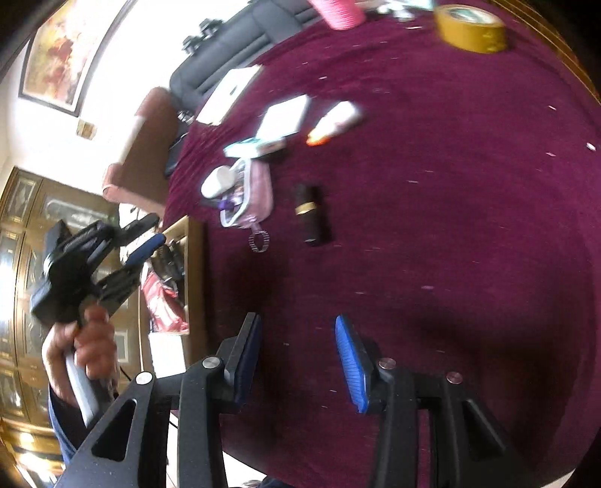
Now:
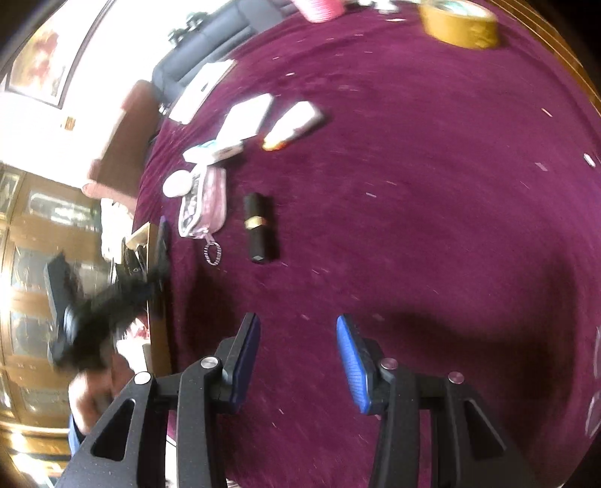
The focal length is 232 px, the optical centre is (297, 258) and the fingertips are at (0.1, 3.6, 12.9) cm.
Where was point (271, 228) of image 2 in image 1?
[323, 214]
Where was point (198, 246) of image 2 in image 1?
[243, 235]
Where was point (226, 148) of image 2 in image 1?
[270, 143]
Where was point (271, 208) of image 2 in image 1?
[321, 196]
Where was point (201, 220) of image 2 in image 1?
[248, 209]
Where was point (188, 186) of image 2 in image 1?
[231, 180]
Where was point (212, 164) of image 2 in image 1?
[256, 157]
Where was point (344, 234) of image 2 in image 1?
[392, 217]
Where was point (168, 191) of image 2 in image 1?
[206, 185]
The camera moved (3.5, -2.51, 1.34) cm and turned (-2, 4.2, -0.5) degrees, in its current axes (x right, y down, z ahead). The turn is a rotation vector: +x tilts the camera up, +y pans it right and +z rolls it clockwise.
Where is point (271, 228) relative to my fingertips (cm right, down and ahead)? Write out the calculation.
In image 1: (323, 214)
Lens distortion: small
Without the rotation = (323, 214) rotated by (2, -4.2, 0.5) degrees = (306, 206)
Disparity in x = 306 - 271 = 35 px
Pixels from centre = 306 - 297 = 9 px
Depth = (focal length * move right - pixels from centre * move ahead) / disparity = (232 * 3.5 - 9 * 1.34) / 35 = (812 - 12.06) / 35 = 799.94 / 35 = 22.9 cm
Right of the camera = (x - centre x) * depth / focal length = (271 - 297) * 22.9 / 232 = -2.6 cm
Down from the camera = (y - centre y) * depth / focal length = (228 - 258) * 22.9 / 232 = -3.0 cm
From the fingertips = (right, down, depth) - fingertips = (-2.6, -3.0, 22.9) - (0.1, 3.6, 12.9) = (-2.7, -6.6, 10.0) cm
Between the fingers? no
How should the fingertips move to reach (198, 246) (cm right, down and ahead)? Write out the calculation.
In image 1: (243, 235)
Lens distortion: too large to triangulate
Depth ≈ 29.8 cm
Right of the camera ≈ -13.5 cm
Down from the camera ≈ -1.7 cm
From the fingertips = (right, down, depth) - fingertips = (-13.5, -1.7, 29.8) - (0.1, 3.6, 12.9) = (-13.6, -5.3, 16.9) cm
Between the fingers? no
